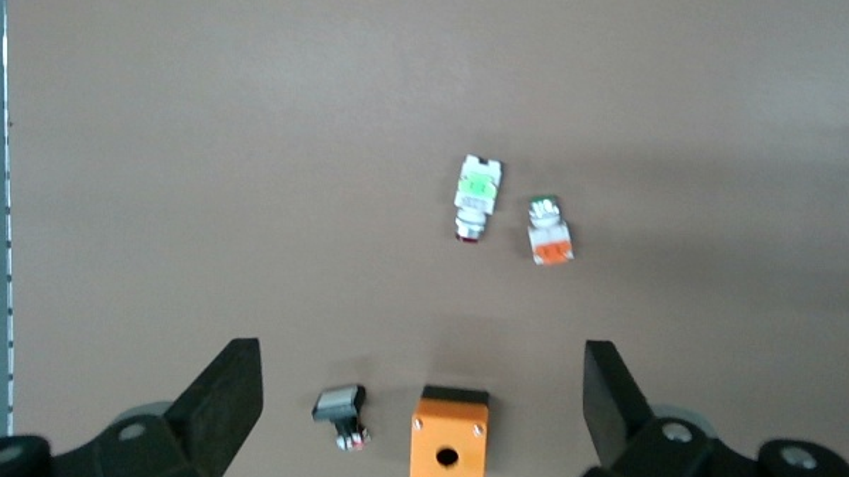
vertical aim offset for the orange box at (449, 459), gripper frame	Down 0.255 m.
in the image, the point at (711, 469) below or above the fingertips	Below.
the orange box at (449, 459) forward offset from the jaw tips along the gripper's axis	0.344 m.
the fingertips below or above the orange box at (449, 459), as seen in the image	Above.
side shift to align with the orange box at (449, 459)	Right 0.002 m.
